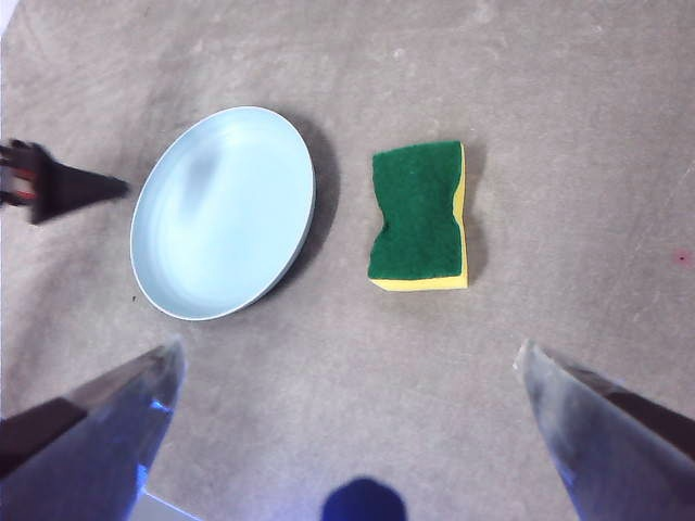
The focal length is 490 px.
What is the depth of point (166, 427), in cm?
11.2
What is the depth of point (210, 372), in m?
0.421
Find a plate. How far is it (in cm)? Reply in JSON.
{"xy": [225, 206], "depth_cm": 46.2}
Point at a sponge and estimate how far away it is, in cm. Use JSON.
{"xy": [418, 252], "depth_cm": 33.2}
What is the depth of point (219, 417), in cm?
40.4
